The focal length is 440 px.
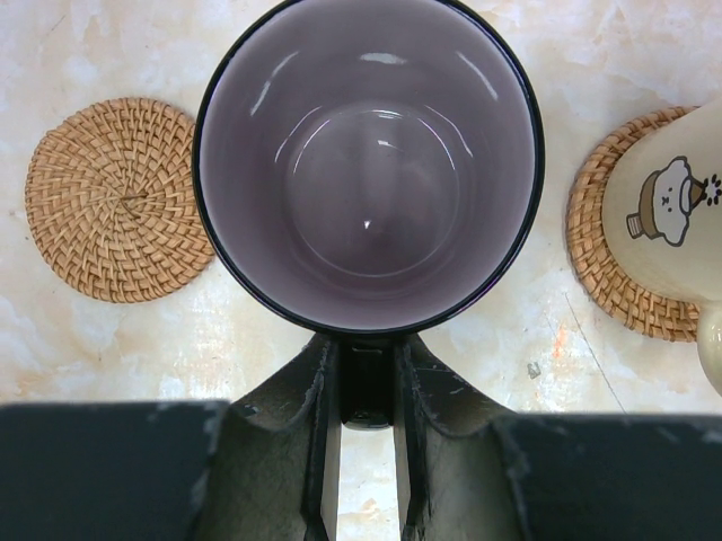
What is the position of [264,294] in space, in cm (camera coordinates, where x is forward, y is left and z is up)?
(10.8, 2.5, -0.6)

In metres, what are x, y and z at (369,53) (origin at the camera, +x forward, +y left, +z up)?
(0.121, -0.001, 0.060)

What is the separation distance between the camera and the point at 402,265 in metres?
0.146

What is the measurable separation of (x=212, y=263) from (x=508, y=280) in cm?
14.0

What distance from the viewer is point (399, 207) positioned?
0.146 meters

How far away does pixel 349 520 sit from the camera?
0.212 m

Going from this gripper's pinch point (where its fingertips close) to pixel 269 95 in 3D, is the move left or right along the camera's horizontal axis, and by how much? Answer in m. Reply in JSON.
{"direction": "left", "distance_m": 0.028}

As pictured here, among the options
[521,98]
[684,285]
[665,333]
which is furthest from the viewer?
[665,333]

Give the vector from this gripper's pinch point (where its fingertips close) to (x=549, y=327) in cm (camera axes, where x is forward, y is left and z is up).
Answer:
(5.6, -8.5, -0.7)

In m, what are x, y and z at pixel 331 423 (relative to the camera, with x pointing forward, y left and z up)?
(0.084, 0.007, -0.029)

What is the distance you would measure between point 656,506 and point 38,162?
26.1 cm

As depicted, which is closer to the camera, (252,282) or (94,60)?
(252,282)

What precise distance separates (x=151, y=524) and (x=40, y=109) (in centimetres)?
25.3

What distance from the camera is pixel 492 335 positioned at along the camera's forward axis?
206 millimetres

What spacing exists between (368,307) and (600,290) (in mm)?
131

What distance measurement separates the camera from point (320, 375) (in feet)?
0.306

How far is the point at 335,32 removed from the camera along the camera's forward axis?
0.379 feet

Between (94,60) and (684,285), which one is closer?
(684,285)

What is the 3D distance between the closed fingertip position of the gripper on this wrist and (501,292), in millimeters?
84

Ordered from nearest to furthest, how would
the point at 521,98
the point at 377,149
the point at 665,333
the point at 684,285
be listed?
the point at 521,98 < the point at 377,149 < the point at 684,285 < the point at 665,333

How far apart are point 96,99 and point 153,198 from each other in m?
0.058

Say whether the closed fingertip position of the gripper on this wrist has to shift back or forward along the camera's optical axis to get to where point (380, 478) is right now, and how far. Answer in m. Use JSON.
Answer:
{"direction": "forward", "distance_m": 0.061}

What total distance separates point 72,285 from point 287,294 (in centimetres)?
15.5

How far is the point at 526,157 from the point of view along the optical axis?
0.109m

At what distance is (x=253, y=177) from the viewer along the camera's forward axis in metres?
0.124

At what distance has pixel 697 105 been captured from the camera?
19.9 centimetres

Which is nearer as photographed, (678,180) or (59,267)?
(678,180)
